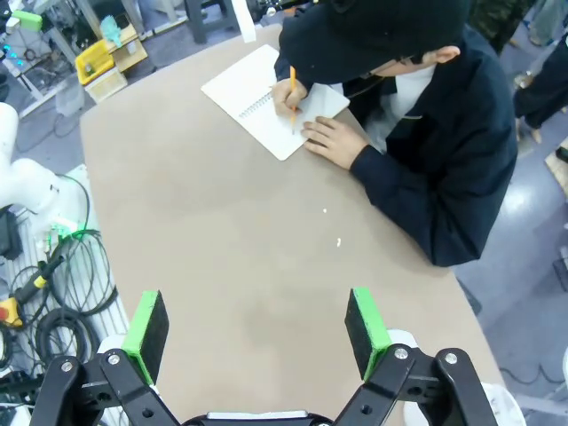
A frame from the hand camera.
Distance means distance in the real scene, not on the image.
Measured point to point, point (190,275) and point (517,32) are 315.1 centimeters apart.
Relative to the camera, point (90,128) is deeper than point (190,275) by 12.1 centimeters.
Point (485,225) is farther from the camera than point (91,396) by 39.1 centimeters.
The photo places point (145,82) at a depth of 73.1 centimeters.
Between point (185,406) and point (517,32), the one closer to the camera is point (185,406).
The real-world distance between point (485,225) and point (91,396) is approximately 55.9 centimeters.
